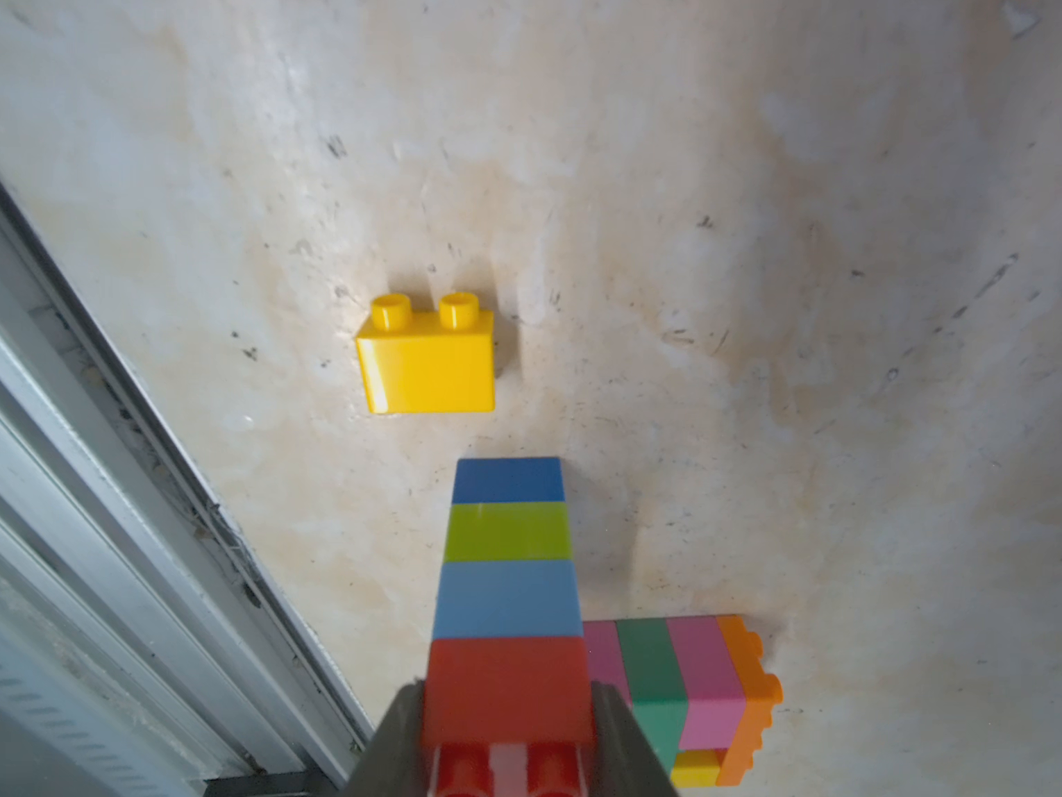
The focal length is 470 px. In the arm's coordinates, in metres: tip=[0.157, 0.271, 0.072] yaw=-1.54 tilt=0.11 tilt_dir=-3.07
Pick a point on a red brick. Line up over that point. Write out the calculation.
Red brick: at (508, 680)
Spot straight below the gripper: (515, 695)
Gap right in the picture ≈ -0.002 m
Gap up in the picture ≈ 0.009 m
Picture right, in the arm's axes = (cos(yaw), sin(yaw)) = (cos(-1.54), sin(-1.54)) = (0.031, -1.000)
Picture up, in the arm's axes = (-sin(yaw), cos(yaw)) = (1.000, 0.031)
Move = gap right × picture right + gap up × picture up = -0.002 × (0.031, -1.000) + 0.009 × (1.000, 0.031) = (0.009, 0.002) m
Goal = tip + move = (0.157, 0.271) + (0.009, 0.002) = (0.166, 0.273) m
Distance to move = √(0.009² + 0.002²) = 0.009 m
Lined up before the move (within 0.02 m)? 0.009 < 0.02, so yes
